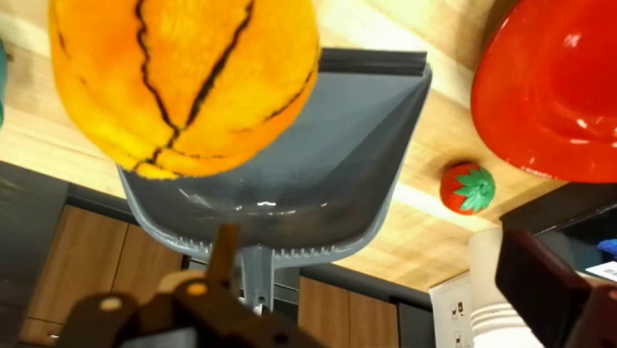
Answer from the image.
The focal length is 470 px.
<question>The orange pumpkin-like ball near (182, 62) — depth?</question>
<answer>19.9cm or so.</answer>
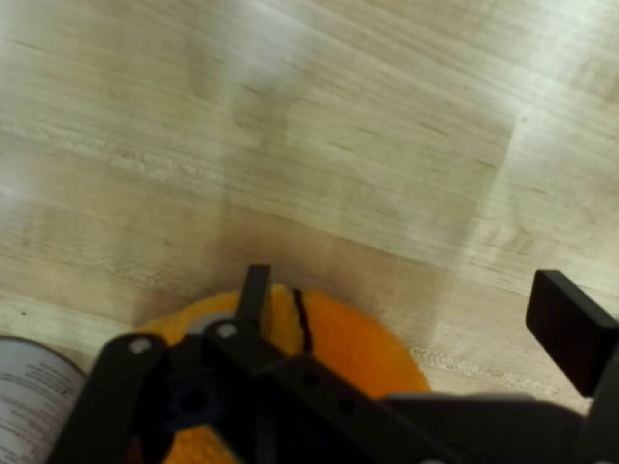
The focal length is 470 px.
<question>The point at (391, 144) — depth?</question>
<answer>17.4cm or so.</answer>
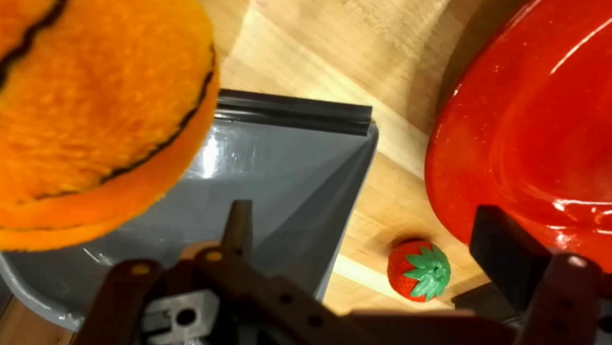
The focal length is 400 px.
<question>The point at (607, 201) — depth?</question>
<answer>24.8cm or so.</answer>
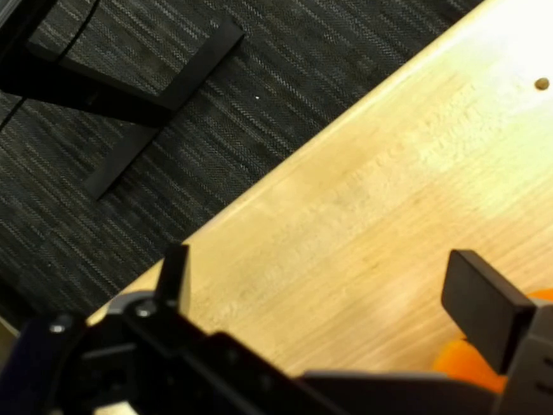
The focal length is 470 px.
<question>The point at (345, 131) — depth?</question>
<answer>23.9cm or so.</answer>
